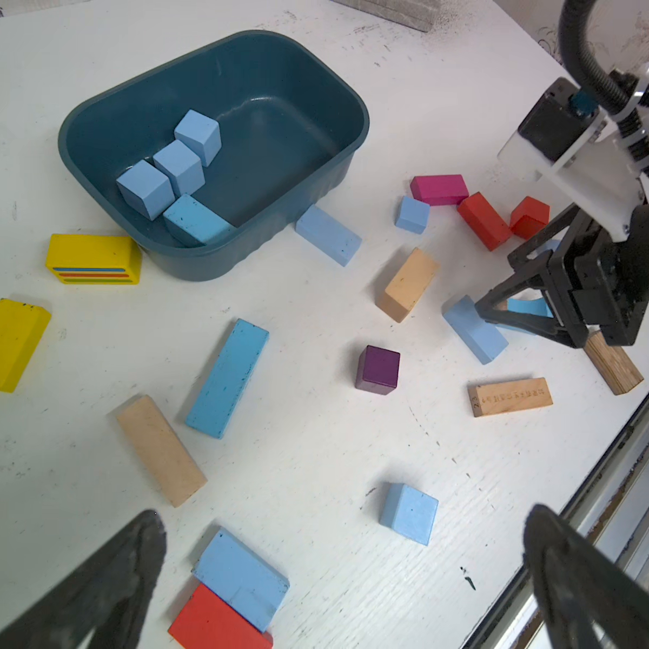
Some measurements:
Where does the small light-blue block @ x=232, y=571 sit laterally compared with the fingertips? Left: 7.6 centimeters.
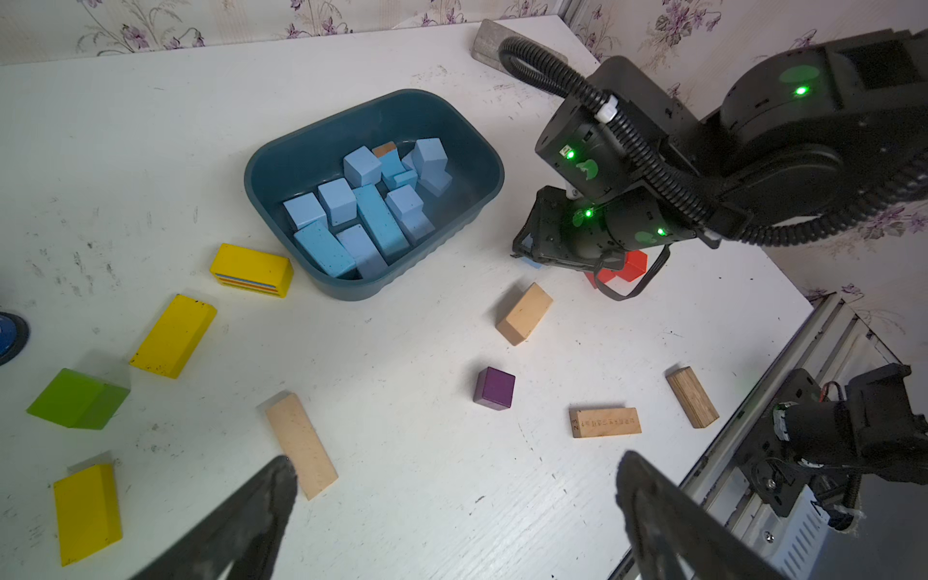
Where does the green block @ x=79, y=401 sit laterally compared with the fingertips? Left: 26.1 centimeters.
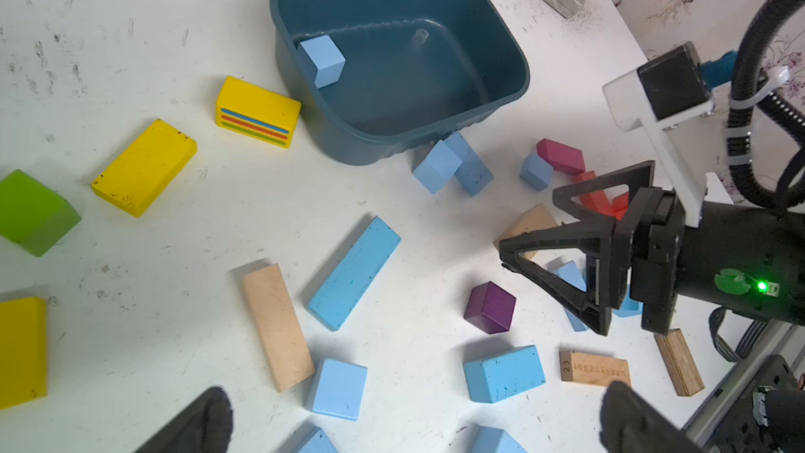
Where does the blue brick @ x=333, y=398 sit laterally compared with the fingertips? Left: 5.3 centimeters.
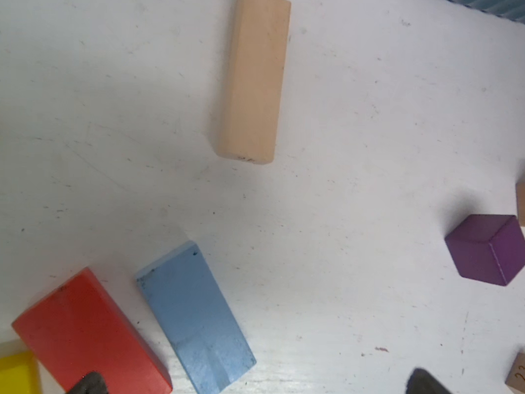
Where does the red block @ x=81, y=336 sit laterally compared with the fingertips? Left: 6.8 centimeters.
